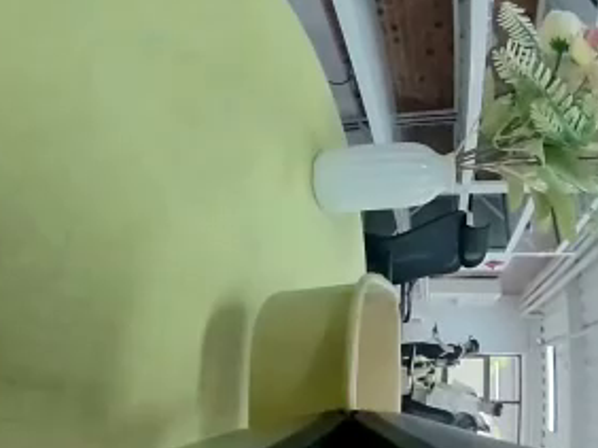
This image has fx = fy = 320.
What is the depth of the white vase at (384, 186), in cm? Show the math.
Physical span ≈ 5.7 cm
Opposite edges: (382, 146), (386, 209)
Span in pixels = √((386 - 382)² + (209 - 146)²) = 63 px
Depth = focal length · physical span / span in pixels = 320 · 5.7 / 63 = 29.0 cm
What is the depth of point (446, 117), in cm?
204.7
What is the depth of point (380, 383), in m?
0.205
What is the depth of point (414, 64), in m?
1.771
